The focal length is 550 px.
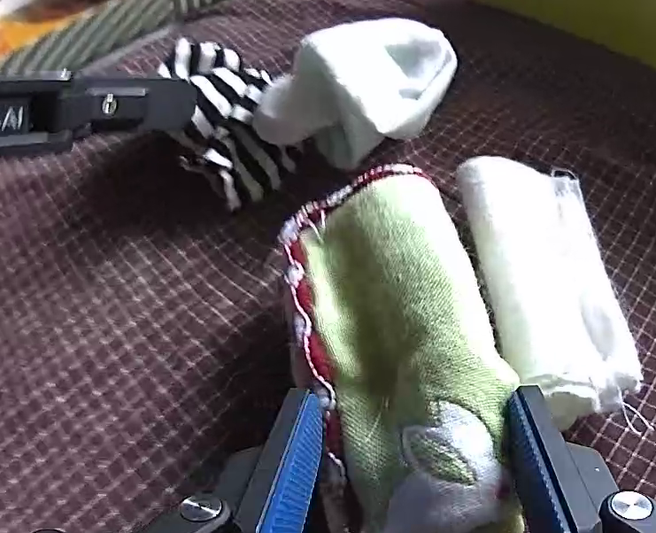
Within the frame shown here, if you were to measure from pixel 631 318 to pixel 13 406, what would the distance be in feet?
0.738

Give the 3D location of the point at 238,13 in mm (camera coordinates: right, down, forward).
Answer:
(-65, -169, 337)

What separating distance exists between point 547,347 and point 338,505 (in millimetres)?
66

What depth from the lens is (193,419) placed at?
0.164 metres

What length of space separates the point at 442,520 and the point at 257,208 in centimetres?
14.9

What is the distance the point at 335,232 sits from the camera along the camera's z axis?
0.150 meters

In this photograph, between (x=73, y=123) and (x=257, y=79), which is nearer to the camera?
(x=73, y=123)

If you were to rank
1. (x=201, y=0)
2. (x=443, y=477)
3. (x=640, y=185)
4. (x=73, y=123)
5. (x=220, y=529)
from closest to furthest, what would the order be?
(x=220, y=529) → (x=443, y=477) → (x=73, y=123) → (x=640, y=185) → (x=201, y=0)

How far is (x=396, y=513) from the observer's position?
109 millimetres

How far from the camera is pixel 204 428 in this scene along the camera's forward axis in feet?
0.529

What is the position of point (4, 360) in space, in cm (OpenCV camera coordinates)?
(-12.6, 3.6, 18.2)

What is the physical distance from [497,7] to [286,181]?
0.217m

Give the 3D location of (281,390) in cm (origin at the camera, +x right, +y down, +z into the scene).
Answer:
(-1.5, 3.8, 16.7)

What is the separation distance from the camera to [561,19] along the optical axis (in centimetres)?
30.2

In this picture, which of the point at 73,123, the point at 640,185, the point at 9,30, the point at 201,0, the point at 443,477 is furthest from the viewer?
the point at 9,30

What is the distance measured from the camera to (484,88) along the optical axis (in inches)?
10.35

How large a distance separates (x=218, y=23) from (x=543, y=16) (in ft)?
0.704

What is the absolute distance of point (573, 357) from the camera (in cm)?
13.4

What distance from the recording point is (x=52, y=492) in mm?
149

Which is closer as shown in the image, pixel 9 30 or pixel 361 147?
pixel 361 147

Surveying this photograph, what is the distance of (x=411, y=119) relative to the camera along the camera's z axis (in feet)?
0.654

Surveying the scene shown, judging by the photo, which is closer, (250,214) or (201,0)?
(250,214)

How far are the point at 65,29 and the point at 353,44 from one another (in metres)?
0.225
